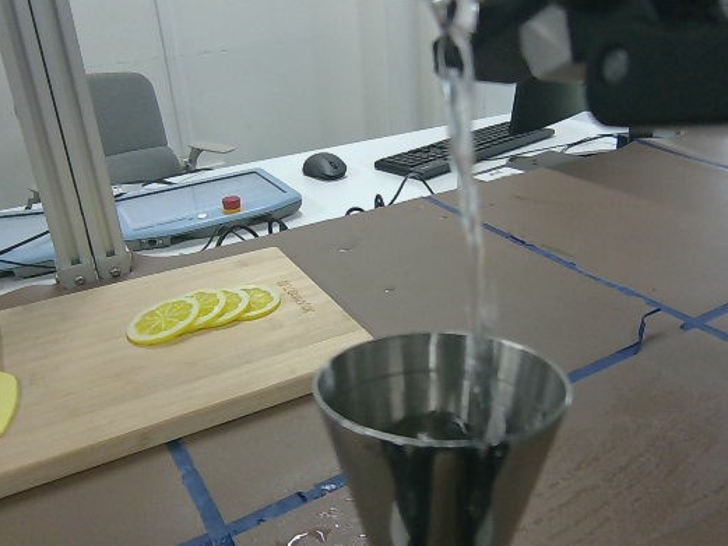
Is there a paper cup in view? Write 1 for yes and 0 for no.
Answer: 0
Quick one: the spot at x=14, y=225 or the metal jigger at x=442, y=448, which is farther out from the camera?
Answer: spot at x=14, y=225
